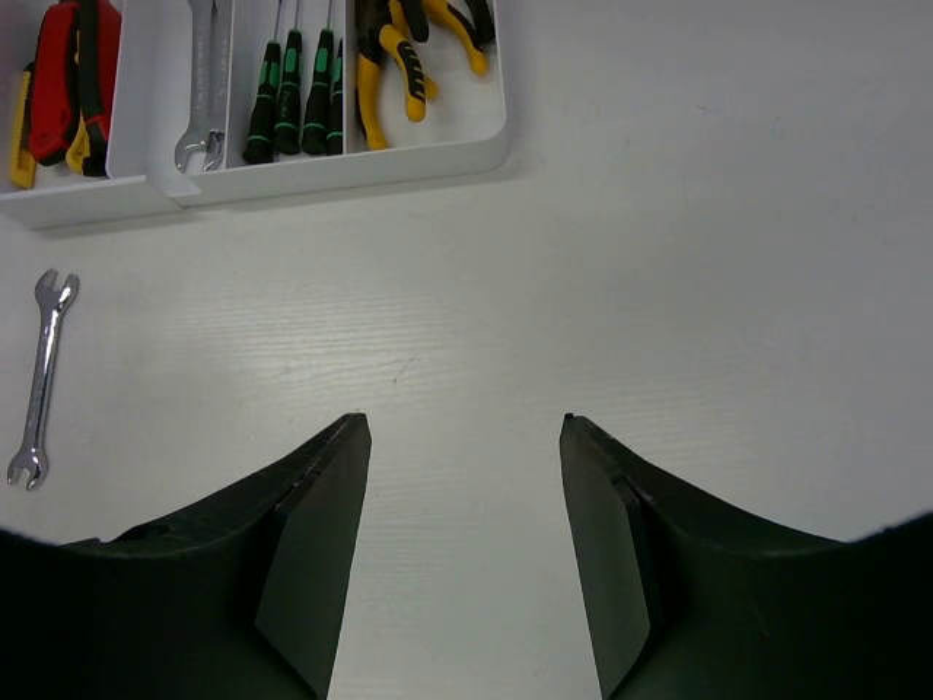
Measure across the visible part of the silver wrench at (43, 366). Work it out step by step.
Physical span ≈ 12.2 cm
Edge pixels: (26, 469), (56, 289)
Apparent span = √((56 - 26)² + (469 - 289)²) = 182 px
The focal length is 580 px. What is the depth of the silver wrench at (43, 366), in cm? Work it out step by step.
Distance from the camera = focal length × physical span / apparent span = 580 × 12.2 / 182 = 38.9 cm
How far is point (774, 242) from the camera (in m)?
0.34
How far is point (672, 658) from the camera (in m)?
0.07
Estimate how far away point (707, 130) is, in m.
0.37
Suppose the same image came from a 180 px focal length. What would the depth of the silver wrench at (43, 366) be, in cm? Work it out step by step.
Distance from the camera = focal length × physical span / apparent span = 180 × 12.2 / 182 = 12.1 cm
